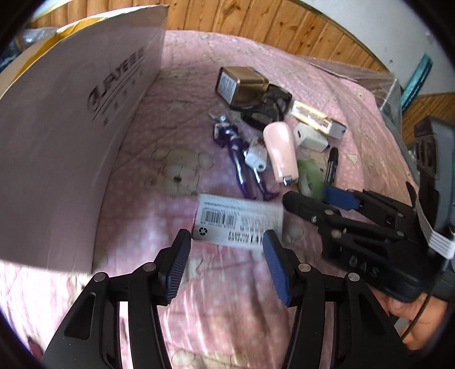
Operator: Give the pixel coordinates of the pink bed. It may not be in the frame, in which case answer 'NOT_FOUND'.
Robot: (185, 312)
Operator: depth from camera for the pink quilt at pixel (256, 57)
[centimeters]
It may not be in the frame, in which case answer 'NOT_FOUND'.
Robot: 34.9 cm
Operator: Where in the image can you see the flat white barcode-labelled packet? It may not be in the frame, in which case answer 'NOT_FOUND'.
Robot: (239, 223)
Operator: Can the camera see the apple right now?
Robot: no
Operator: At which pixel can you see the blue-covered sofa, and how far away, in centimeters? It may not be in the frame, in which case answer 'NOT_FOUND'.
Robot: NOT_FOUND
